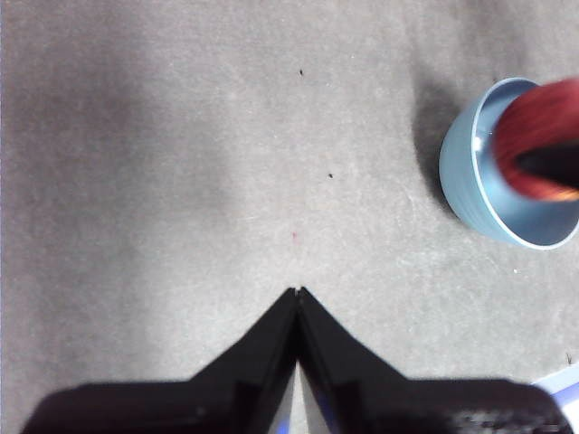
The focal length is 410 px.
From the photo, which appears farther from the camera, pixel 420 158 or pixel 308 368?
pixel 420 158

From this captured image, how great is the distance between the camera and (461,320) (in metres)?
0.309

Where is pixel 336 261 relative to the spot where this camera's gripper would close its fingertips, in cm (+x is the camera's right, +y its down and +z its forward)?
(2.6, 0.0, 14.7)

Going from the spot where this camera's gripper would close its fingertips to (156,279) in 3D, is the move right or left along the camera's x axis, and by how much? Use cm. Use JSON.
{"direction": "left", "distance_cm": 7.7}

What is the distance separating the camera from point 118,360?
0.686ft

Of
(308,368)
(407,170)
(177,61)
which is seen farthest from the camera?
(407,170)

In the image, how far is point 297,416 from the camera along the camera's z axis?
0.801ft

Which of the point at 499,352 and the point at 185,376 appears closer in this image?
the point at 185,376

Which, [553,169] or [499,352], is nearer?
[553,169]

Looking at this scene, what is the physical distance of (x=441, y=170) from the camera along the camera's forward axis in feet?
0.970

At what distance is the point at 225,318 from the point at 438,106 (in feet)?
0.757

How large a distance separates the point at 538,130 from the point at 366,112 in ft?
0.360

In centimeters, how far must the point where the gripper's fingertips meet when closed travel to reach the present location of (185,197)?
13.5

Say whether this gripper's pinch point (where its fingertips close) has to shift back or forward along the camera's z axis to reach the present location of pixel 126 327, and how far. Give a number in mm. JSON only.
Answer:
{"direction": "forward", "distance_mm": 90}

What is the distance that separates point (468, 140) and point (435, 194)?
2.42 inches

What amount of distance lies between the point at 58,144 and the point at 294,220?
13.6cm

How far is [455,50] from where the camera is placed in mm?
343

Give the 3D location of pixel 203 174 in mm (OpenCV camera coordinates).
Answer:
(-55, -26, 241)

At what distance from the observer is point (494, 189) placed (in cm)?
33.2

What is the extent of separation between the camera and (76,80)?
21.9cm

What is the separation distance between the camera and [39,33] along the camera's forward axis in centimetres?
21.4

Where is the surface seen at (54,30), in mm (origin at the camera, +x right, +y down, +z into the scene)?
(-128, -99, 217)

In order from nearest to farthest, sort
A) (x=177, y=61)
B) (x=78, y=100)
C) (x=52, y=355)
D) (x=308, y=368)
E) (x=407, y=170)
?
(x=308, y=368) < (x=52, y=355) < (x=78, y=100) < (x=177, y=61) < (x=407, y=170)

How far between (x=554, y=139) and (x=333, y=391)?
21.8cm

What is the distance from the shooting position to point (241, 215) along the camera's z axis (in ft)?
0.810

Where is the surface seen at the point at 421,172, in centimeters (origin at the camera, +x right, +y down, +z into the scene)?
(9.4, -3.4, 31.1)

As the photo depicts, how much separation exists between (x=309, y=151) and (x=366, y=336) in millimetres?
129
